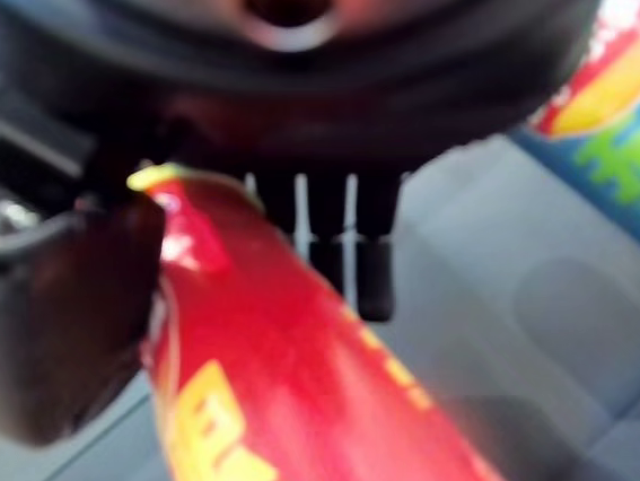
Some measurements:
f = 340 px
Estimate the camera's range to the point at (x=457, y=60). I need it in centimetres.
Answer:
5.1
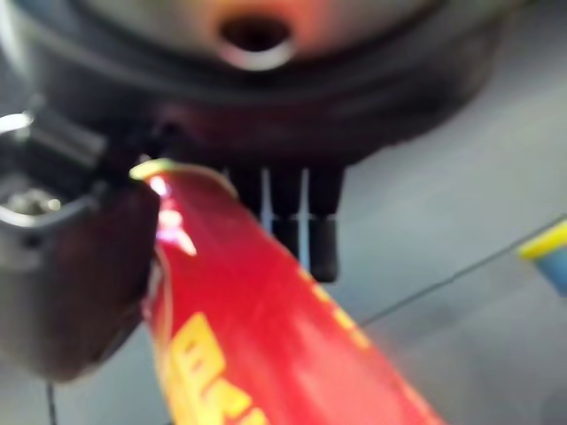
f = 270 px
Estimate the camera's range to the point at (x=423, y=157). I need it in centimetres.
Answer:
32.2
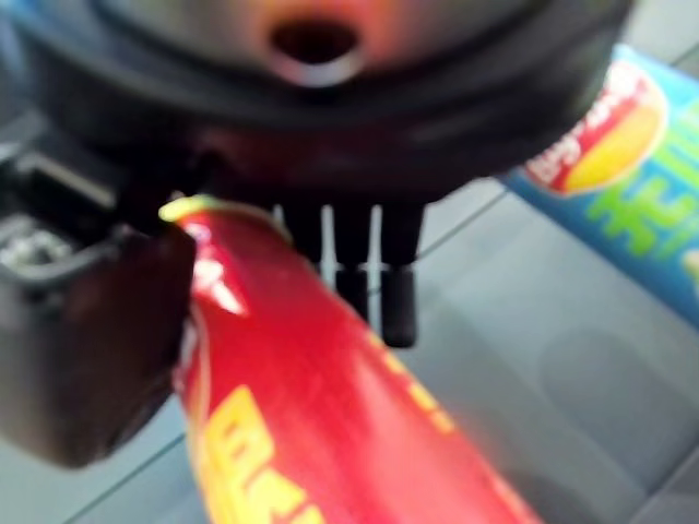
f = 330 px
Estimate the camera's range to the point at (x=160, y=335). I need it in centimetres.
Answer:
7.1
